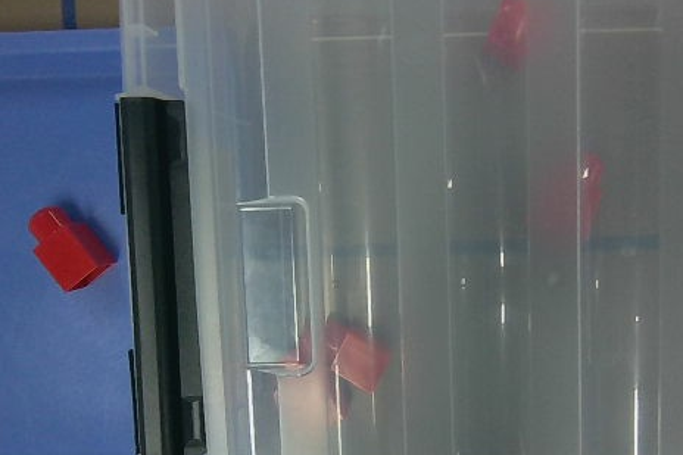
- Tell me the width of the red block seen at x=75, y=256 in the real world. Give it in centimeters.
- It's about 3.7 cm across.
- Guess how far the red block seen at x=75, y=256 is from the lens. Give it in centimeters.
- Roughly 45.3 cm.
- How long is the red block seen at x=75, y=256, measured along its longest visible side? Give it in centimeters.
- It comes to about 5.7 cm.
